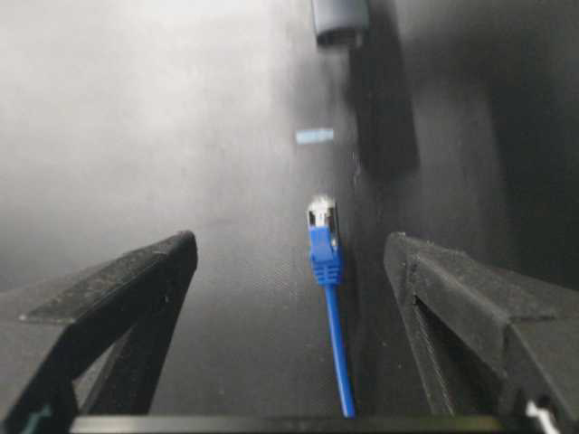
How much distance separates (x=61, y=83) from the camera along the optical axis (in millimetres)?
300

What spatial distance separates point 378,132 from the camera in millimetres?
265

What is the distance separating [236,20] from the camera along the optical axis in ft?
0.985

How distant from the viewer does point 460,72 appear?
0.270 meters

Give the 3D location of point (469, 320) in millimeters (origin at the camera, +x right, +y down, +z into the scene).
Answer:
(32, 17, 102)

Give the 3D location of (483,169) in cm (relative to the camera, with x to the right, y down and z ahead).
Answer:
(8.4, -2.4, 25.1)

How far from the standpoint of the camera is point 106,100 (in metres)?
0.292

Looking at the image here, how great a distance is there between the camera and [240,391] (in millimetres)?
229

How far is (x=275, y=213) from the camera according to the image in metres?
0.256

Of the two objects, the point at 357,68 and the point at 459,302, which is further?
the point at 357,68

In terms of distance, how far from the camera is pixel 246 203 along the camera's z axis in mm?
260

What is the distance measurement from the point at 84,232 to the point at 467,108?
18.0 cm

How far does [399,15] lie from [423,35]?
0.056ft

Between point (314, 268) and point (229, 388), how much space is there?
0.188 ft

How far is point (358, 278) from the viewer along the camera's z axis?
24.0cm

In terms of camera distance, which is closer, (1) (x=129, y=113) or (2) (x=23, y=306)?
(2) (x=23, y=306)

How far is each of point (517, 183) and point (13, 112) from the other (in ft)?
0.798

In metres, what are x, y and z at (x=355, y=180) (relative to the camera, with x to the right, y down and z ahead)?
(0.031, -0.020, 0.257)

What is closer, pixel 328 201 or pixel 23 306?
pixel 23 306

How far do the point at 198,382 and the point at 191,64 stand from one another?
0.155m

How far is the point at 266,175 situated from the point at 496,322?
0.596 ft
